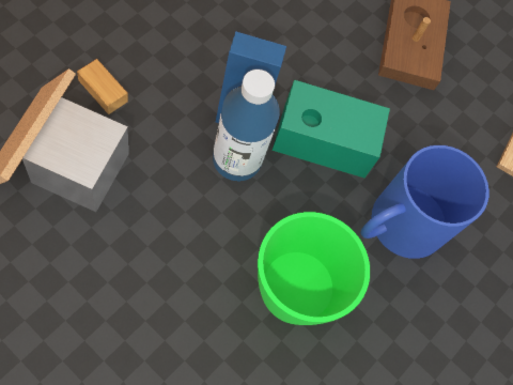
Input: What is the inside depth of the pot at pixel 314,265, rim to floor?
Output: around 76 millimeters
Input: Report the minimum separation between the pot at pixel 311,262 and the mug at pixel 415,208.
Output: around 24 millimeters
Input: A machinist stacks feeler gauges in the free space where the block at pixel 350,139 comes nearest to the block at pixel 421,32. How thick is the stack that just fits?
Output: around 80 millimeters
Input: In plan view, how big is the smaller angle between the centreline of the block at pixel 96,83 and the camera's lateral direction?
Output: around 48°
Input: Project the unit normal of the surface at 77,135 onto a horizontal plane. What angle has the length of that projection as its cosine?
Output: around 90°
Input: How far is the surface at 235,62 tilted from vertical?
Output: around 0°
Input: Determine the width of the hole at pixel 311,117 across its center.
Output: around 23 millimeters
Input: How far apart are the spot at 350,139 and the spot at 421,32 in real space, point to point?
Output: around 195 millimeters
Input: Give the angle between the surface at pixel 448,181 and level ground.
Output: around 90°
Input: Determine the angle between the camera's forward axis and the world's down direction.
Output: around 24°
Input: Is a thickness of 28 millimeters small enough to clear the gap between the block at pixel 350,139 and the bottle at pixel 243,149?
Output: no
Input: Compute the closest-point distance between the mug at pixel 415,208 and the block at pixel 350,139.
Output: around 27 millimeters
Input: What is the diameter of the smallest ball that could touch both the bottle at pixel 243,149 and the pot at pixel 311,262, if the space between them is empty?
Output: around 80 millimeters
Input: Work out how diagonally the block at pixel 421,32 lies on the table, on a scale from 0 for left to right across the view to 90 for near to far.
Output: around 78°
